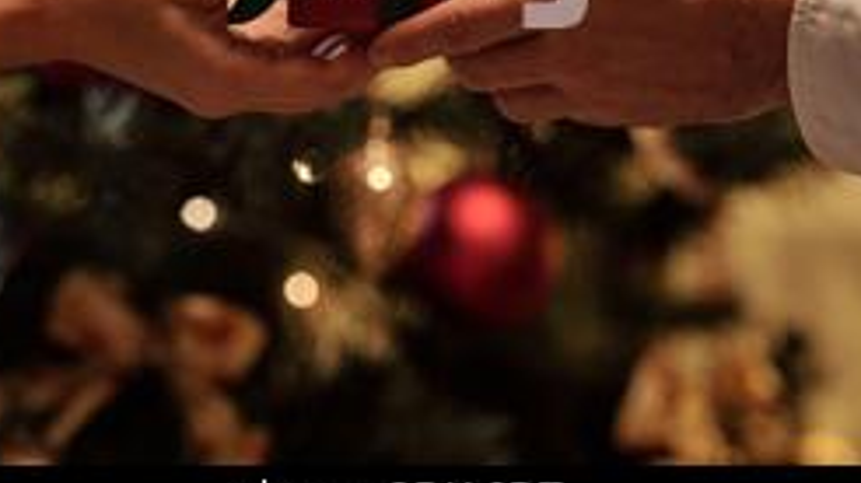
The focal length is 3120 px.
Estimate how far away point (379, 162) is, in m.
1.585
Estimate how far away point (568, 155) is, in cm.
177.8
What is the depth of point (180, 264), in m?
1.705
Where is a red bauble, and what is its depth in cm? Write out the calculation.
Location: (484, 253)
Edge pixels: (435, 197), (537, 313)
Span in pixels = √((537 - 435)² + (313 - 197)²) = 154 px
Real span ≈ 7.9 cm
Depth = focal length · real span / span in pixels = 3120 · 7.9 / 154 = 160.1 cm
